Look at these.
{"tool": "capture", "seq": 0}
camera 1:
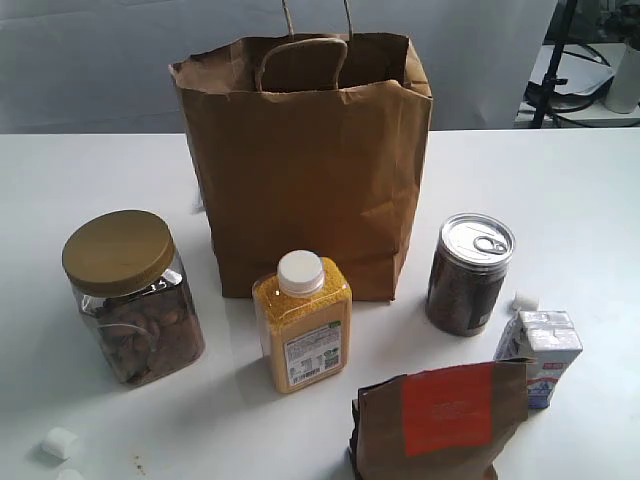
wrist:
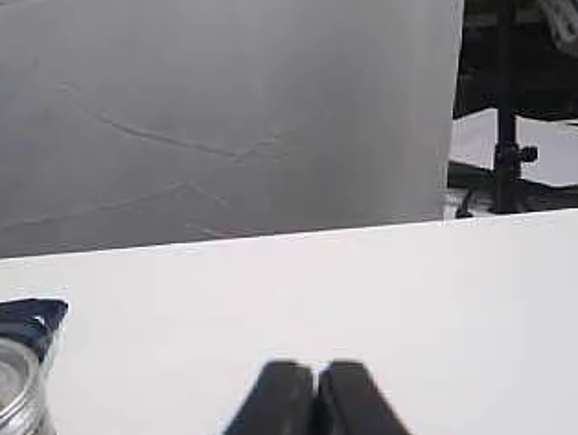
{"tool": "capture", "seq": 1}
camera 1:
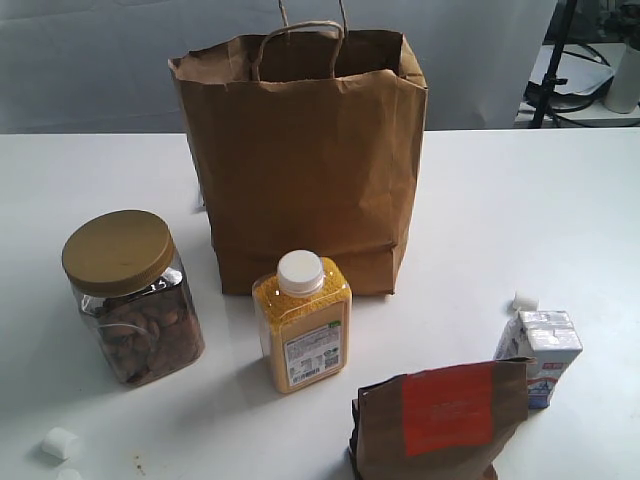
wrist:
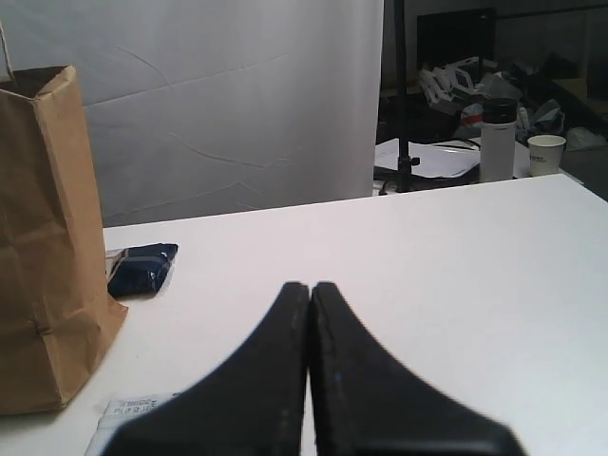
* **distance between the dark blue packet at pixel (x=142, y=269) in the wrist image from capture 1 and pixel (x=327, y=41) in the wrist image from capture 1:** 623 mm.
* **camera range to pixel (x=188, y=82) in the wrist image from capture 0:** 1023 mm.
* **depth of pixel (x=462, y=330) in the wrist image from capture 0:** 553 mm.
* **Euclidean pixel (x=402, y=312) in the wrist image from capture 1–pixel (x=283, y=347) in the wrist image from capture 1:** 392 mm.
